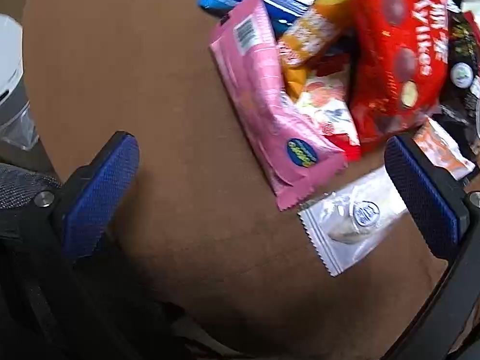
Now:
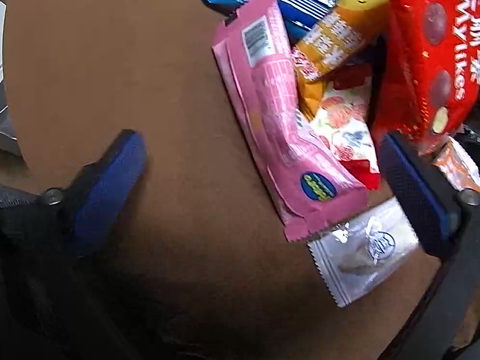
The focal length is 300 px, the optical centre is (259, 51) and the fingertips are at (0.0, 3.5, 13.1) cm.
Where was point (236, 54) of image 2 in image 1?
[229, 48]
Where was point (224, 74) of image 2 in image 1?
[220, 66]
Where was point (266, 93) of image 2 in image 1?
[255, 75]
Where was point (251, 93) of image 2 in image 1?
[243, 78]
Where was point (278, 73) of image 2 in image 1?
[264, 58]
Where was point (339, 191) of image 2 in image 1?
[320, 155]
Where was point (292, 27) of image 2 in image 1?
[279, 25]
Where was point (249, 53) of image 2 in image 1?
[240, 45]
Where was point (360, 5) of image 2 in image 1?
[332, 0]
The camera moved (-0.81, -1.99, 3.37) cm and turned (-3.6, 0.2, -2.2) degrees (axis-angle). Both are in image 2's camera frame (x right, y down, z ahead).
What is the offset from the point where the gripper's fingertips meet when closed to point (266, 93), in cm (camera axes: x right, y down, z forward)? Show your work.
Same point in image 1: (255, 75)
Lens distortion: small
Without the rotation = (255, 75) rotated by (3.6, -0.2, 2.2) degrees = (253, 56)
Disparity in y = 56 − 93 = -37 px
Pixels from centre = 56 − 51 = 5 px
Depth = (focal length × move down − pixels from centre × move ahead) / disparity = (300 × (-1.99) − 5 × 3.37) / (-37) = (-597 − 16.85) / (-37) = -613.85 / (-37) = 16.6 cm
Right of the camera = (x − centre x) × depth / focal length = (266 − 259) × 16.6 / 300 = 0.4 cm
Down from the camera = (y − centre y) × depth / focal length = (93 − 51) × 16.6 / 300 = 2.3 cm
From the fingertips = (right, down, depth) − fingertips = (0.4, 2.3, 16.6) − (0.0, 3.5, 13.1) = (0.4, -1.2, 3.5) cm
Between the fingers? no
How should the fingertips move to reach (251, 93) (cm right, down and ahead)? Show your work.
Same point in image 1: (243, 78)
Lens distortion: small
Without the rotation = (243, 78) rotated by (3.6, -0.2, 2.2) degrees = (241, 58)
Disparity in y = 58 − 93 = -35 px
Pixels from centre = 58 − 51 = 7 px
Depth = (focal length × move down − pixels from centre × move ahead) / disparity = (300 × (-1.99) − 7 × 3.37) / (-35) = (-597 − 23.59) / (-35) = -620.59 / (-35) = 17.7 cm
Right of the camera = (x − centre x) × depth / focal length = (251 − 259) × 17.7 / 300 = -0.5 cm
Down from the camera = (y − centre y) × depth / focal length = (93 − 51) × 17.7 / 300 = 2.5 cm
From the fingertips = (right, down, depth) − fingertips = (-0.5, 2.5, 17.7) − (0.0, 3.5, 13.1) = (-0.5, -1.0, 4.6) cm
Between the fingers? no
